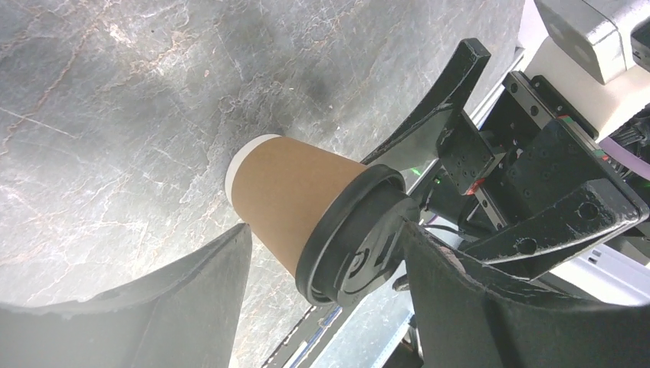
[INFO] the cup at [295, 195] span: 120 mm
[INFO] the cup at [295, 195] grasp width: 74 mm
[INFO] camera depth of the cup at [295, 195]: 178 mm
